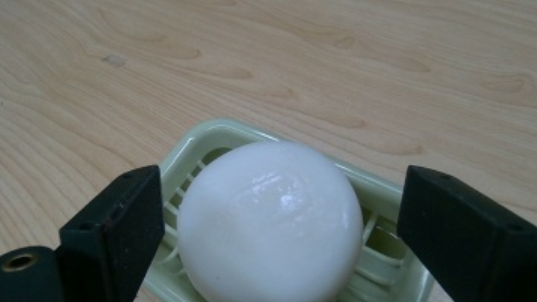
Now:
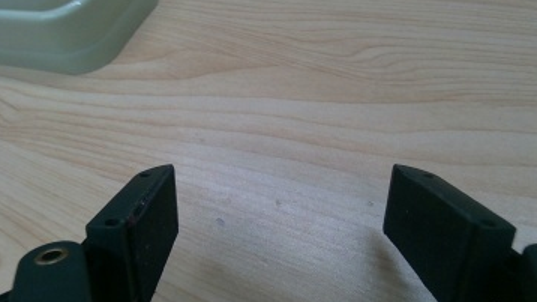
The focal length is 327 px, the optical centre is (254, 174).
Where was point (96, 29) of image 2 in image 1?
out of view
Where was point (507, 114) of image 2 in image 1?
out of view
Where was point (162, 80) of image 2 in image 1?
out of view
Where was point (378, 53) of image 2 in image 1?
out of view
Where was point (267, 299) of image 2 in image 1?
out of view
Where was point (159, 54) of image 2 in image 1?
out of view
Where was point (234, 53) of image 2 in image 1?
out of view
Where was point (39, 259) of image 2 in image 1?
on the gripper
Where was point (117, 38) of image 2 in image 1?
out of view
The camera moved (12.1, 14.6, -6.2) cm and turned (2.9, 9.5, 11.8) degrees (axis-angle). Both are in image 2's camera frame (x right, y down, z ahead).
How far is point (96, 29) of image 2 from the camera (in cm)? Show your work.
In image 1: out of view, so can't triangulate
Depth by eye ≈ 17.1 cm
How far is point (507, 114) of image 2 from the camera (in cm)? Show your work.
In image 1: out of view, so can't triangulate
Depth by eye ≈ 13.3 cm
